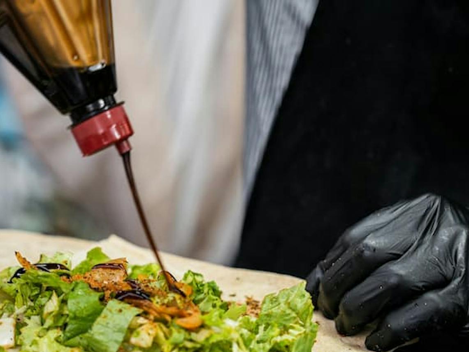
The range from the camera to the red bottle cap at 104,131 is 76 cm.
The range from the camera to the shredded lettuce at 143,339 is 78 cm.
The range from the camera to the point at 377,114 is 105 cm.
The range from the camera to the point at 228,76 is 123 cm.
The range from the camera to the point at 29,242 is 100 cm.
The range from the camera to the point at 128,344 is 80 cm.
